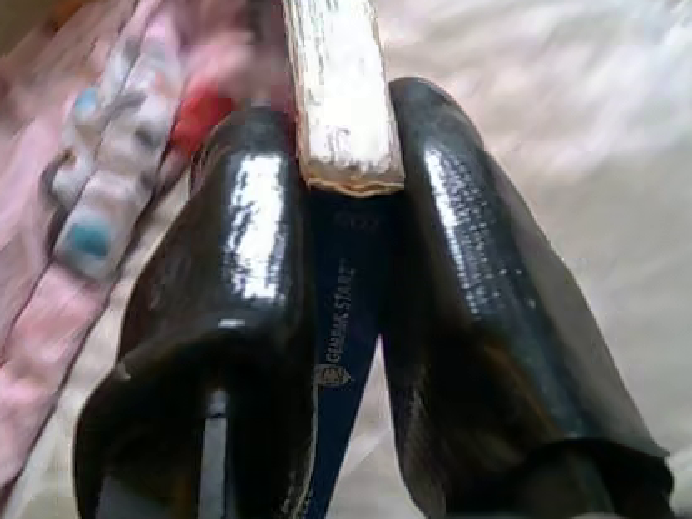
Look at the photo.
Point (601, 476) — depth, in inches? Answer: Somewhere near 2.9 in.
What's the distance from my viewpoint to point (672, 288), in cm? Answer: I'd say 26.0 cm.
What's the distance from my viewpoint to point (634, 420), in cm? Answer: 7.5 cm or so.
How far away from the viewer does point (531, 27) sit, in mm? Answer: Approximately 417 mm.
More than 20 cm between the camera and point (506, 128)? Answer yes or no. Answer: Yes
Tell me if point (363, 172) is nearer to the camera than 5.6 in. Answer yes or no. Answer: Yes
